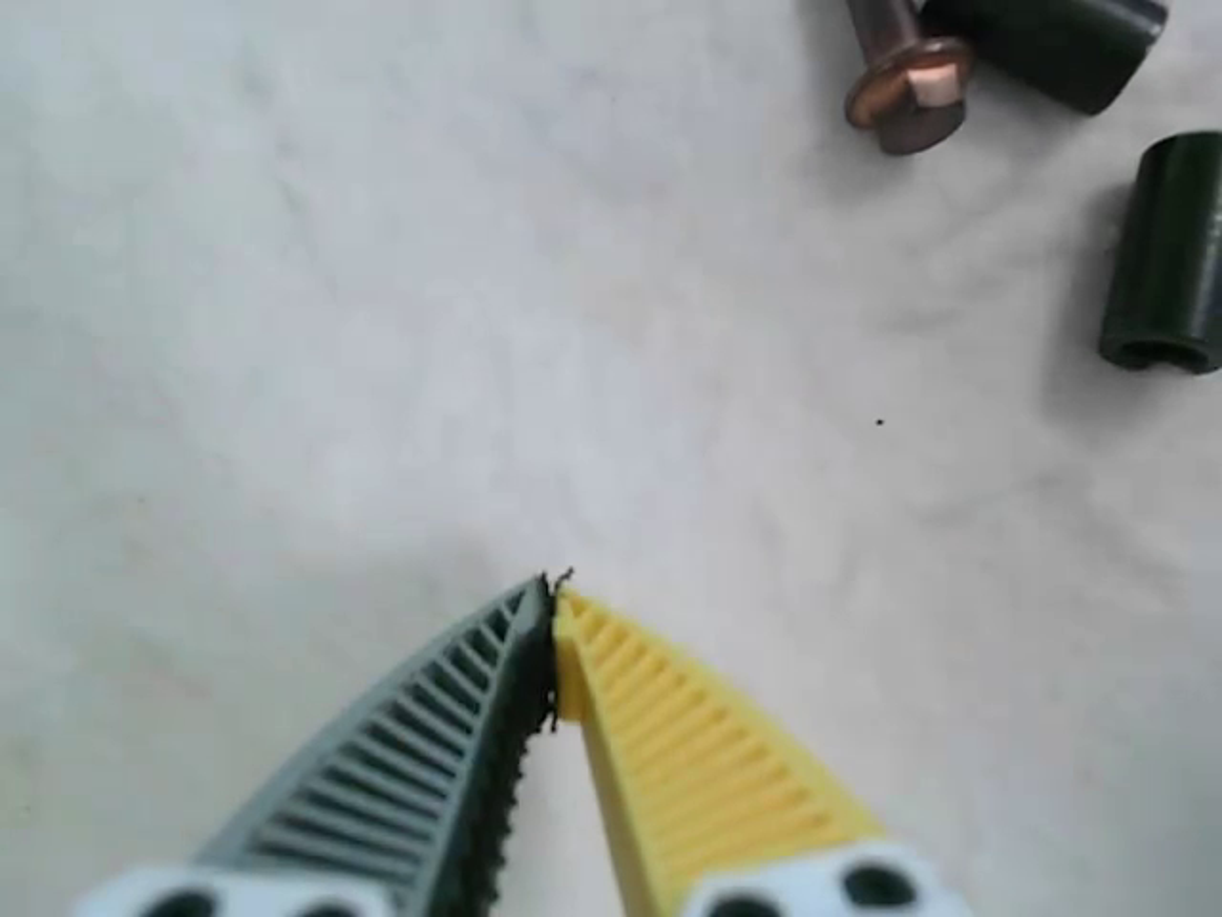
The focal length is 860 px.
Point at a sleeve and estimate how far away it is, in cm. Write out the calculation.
Location: (1165, 249)
Edge pixels: (1159, 142), (1159, 363)
Apparent span = 363 − 142 = 221 px
True span ≈ 3.5 cm
Distance = focal length × true span ÷ apparent span = 860 × 3.5 ÷ 221 = 13.6 cm
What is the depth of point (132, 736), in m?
0.139
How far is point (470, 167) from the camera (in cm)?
15.2
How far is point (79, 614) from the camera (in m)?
0.142
